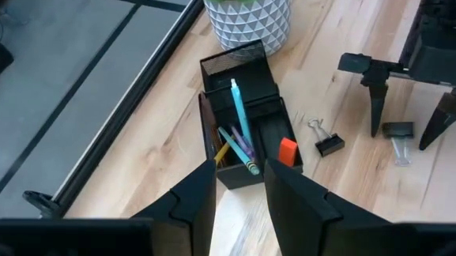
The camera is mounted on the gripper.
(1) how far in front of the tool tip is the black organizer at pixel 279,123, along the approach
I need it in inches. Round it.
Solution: About 10 in.
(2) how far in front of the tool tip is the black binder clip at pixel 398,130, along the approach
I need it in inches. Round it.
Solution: About 8 in.
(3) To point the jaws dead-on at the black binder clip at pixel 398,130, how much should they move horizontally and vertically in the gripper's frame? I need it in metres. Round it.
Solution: The gripper should go 0.22 m right and 0.06 m down.
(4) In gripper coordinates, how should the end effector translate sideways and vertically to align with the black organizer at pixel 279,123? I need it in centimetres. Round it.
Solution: The sideways and vertical offset from the gripper's axis to the black organizer at pixel 279,123 is 8 cm right and 7 cm down.
